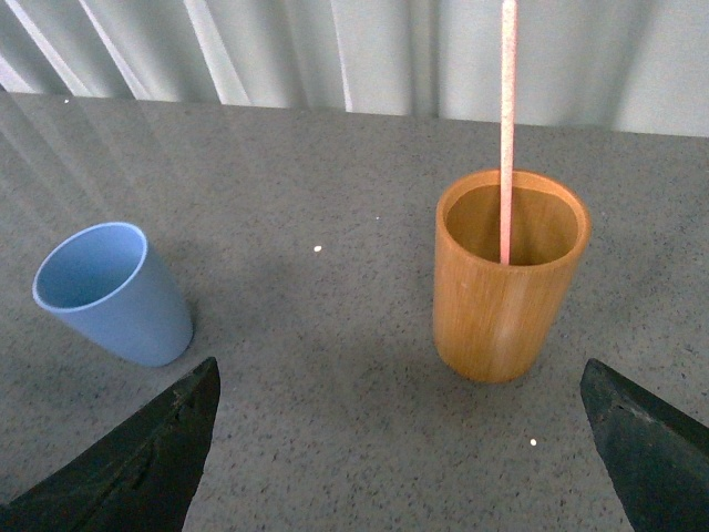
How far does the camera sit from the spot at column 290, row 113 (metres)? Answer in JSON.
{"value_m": 0.599}
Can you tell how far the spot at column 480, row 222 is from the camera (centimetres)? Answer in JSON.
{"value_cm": 28.2}
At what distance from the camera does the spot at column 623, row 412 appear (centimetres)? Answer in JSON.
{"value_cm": 8.4}
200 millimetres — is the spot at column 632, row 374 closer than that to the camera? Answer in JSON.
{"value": false}
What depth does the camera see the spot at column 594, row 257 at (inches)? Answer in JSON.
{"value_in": 14.8}
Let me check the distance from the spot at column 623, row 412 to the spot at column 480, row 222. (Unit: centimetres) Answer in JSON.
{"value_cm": 20.9}
